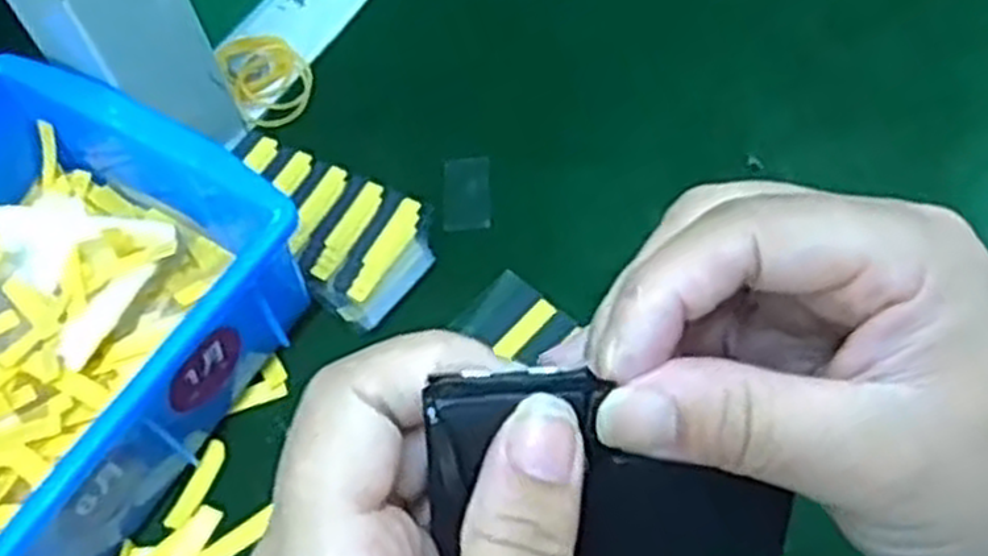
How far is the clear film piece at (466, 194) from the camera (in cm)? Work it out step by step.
Edges: (466, 157), (466, 231)
True size ≈ 2.9 cm
Apparent size = 231 − 157 = 74 px
Focal length ≈ 970 px
Distance from the camera = focal length × true size / apparent size = 970 × 2.9 / 74 = 38.0 cm
